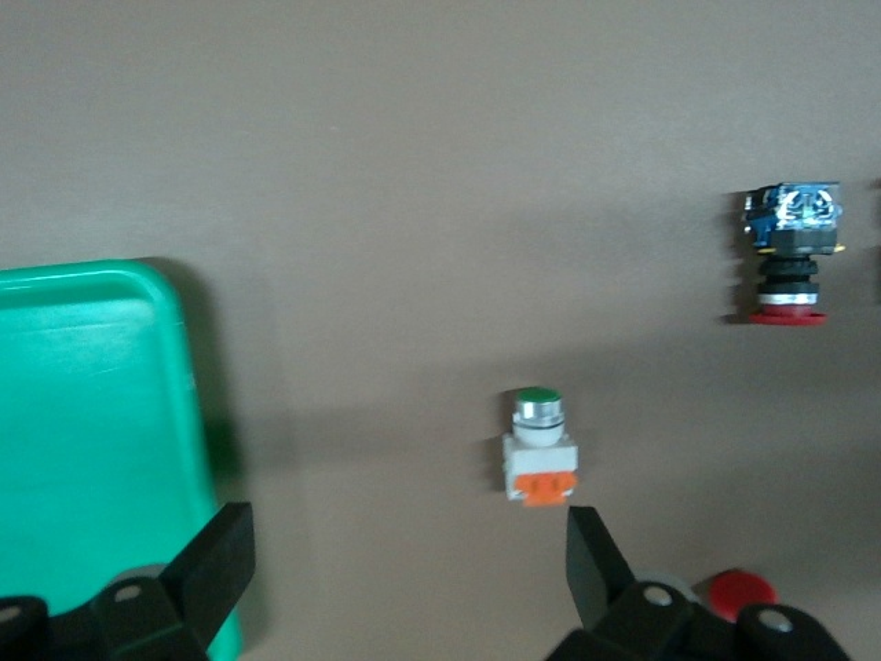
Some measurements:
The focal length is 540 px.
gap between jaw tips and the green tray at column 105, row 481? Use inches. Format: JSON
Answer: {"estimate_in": 9.5}
